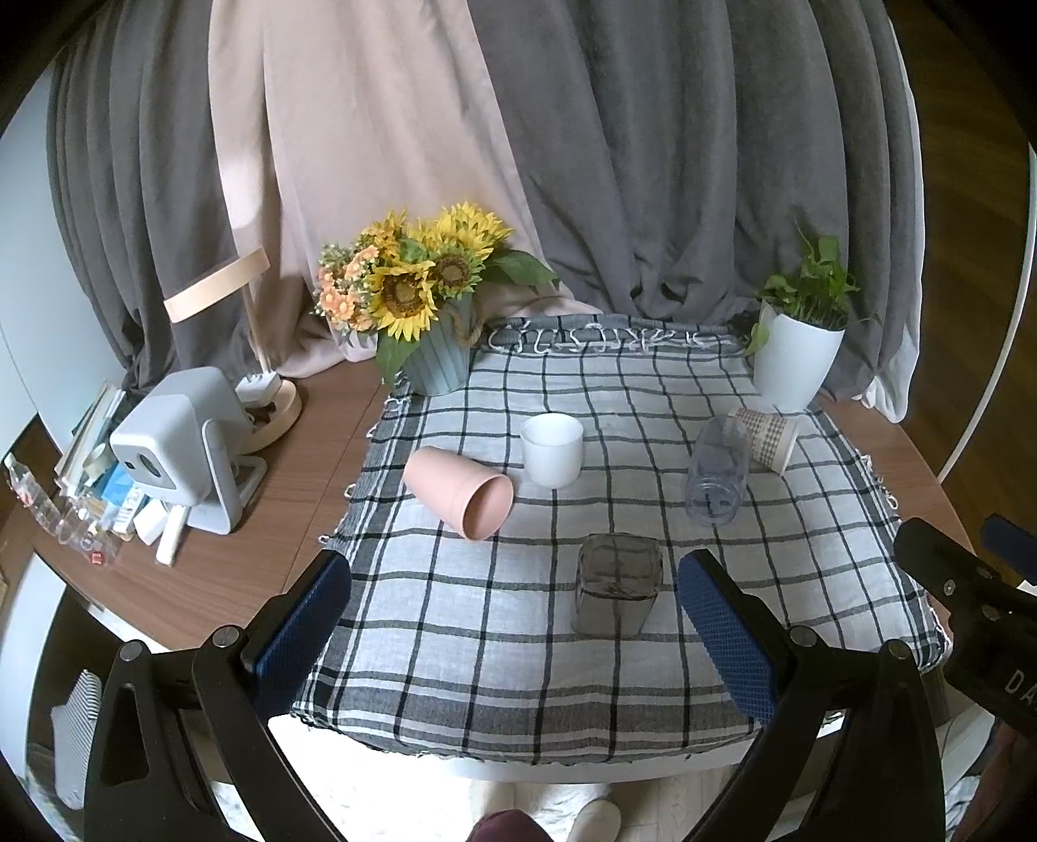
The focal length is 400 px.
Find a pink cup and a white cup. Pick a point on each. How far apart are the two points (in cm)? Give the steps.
Pink cup: pixel (460, 491), depth ≈ 36.3 cm
White cup: pixel (551, 449), depth ≈ 39.9 cm
Difference in the image plane ≈ 9.5 cm
Depth difference = 39.9 − 36.3 = 3.6 cm
Straight-line distance = √(difference in the image plane² + depth difference²) = √(9.5² + 3.6²) = 10.2 cm
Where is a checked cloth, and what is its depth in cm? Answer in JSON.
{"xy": [492, 635], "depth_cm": 32.0}
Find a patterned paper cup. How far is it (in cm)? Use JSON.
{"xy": [767, 436], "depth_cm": 40.1}
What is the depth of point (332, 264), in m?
0.405
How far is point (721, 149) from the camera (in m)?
0.378
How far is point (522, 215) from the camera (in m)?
0.577
